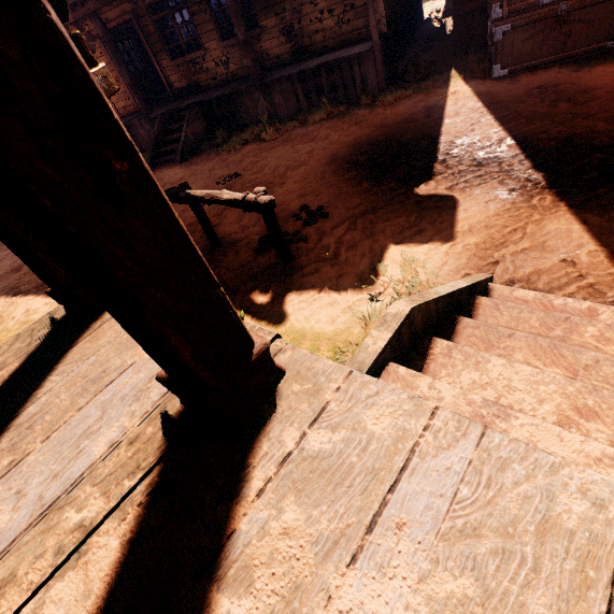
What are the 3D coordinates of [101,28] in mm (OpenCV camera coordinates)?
(-5378, -7310, 9357)

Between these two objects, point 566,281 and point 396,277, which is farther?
point 396,277

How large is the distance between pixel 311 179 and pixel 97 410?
494 centimetres

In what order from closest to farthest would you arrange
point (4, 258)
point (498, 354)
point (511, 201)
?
point (498, 354) < point (511, 201) < point (4, 258)

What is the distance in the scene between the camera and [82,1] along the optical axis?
8.79m

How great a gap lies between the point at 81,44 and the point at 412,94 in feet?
21.9

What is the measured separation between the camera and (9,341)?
2.55 meters

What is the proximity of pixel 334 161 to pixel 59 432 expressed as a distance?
5660mm

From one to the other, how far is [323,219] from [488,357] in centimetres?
335

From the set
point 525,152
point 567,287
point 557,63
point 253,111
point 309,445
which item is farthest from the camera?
point 253,111

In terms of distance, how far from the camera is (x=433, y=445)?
3.56 feet

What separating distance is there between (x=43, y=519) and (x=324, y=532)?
1.13 metres

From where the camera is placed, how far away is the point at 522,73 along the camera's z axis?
6455 millimetres

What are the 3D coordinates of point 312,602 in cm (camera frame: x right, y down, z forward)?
(2, 78, 89)

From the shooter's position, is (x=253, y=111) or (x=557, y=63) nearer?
(x=557, y=63)

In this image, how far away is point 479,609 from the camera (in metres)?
0.78

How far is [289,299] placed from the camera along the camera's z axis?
3.54 metres

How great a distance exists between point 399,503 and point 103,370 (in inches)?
66.4

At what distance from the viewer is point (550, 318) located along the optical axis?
208 centimetres

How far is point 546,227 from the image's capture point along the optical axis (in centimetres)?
317

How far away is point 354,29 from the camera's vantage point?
29.6 feet

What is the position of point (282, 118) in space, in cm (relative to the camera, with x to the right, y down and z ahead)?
(-65, -501, 929)

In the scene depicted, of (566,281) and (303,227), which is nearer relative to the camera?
(566,281)
